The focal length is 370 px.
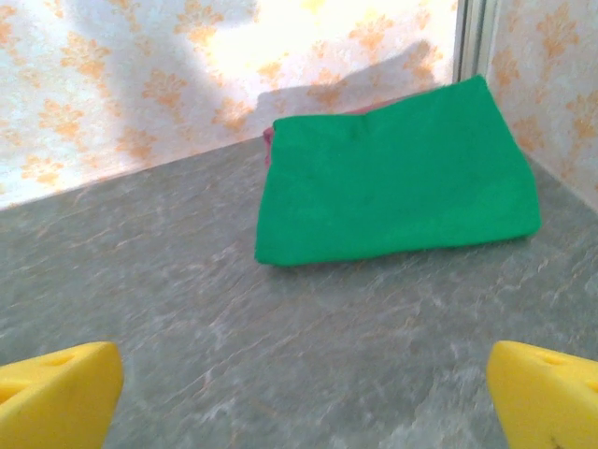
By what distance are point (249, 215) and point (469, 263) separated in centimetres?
23.2

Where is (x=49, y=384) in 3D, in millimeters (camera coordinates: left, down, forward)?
(49, 31, 69)

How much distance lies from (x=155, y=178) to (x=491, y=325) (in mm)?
445

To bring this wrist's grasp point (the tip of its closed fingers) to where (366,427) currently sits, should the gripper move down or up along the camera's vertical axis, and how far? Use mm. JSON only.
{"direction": "down", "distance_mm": 101}

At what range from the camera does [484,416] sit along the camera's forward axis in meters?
0.232

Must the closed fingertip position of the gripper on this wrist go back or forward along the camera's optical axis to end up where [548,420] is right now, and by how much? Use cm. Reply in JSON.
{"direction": "back", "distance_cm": 2.1}

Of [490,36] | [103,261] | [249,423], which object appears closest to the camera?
[249,423]

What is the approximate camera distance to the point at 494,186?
0.303 metres

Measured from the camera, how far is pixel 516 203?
11.82 inches

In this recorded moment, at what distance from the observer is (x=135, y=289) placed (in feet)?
1.215

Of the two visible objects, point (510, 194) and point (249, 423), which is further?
point (510, 194)

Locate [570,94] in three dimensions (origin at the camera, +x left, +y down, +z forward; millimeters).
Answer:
(-284, -134, 384)

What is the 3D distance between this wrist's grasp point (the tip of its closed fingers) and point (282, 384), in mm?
199

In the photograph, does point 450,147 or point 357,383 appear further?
point 450,147

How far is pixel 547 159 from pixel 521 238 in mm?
187

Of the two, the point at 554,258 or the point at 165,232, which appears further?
the point at 165,232

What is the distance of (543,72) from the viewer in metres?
0.412

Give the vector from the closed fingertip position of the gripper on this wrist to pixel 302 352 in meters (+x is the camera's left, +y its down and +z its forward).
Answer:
(0.001, 0.068, 0.194)

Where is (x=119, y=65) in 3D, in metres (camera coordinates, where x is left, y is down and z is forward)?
(0.229, -0.195, 0.451)

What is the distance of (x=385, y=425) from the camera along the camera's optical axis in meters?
0.240

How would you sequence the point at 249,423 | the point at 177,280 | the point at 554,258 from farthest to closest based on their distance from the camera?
the point at 177,280 > the point at 554,258 > the point at 249,423

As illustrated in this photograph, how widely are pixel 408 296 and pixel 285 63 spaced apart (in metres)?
0.349

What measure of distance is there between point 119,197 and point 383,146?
0.359 m

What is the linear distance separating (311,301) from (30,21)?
43.7 centimetres

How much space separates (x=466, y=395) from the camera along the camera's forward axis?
0.243 meters

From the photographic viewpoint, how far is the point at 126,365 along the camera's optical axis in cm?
31.1

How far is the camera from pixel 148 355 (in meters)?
0.312
